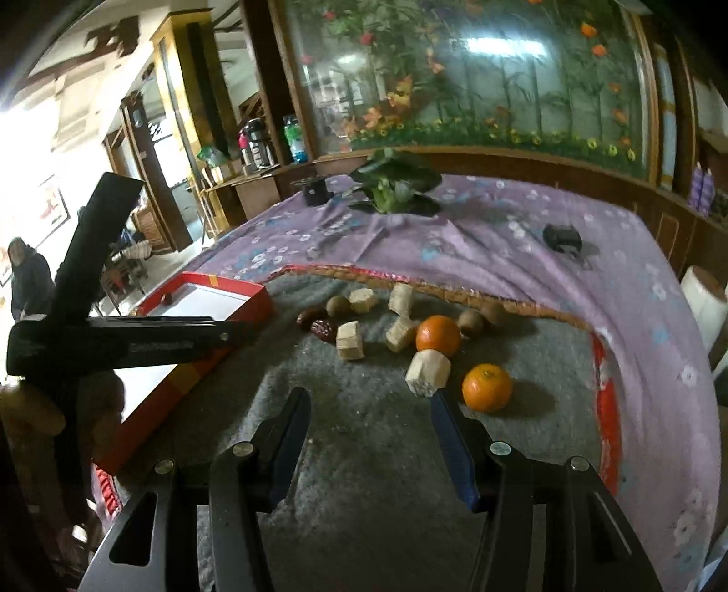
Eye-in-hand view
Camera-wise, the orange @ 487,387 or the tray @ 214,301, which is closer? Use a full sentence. In this photo, of the orange @ 487,387 and the tray @ 214,301, the one closer to the camera is the orange.
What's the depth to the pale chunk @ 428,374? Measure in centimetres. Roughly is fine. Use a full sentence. Looking through the camera, the pale chunk @ 428,374 is about 18 centimetres away.
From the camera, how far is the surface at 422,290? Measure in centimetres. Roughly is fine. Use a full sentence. The depth of the surface at 422,290 is 27 centimetres.
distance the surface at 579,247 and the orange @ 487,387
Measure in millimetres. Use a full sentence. Going straight from the surface at 579,247 to the orange @ 487,387 covers 282 millimetres.
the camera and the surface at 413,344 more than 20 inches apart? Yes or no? No
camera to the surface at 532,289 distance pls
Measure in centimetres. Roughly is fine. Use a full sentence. The surface at 532,289 lies at roughly 25 centimetres from the camera.
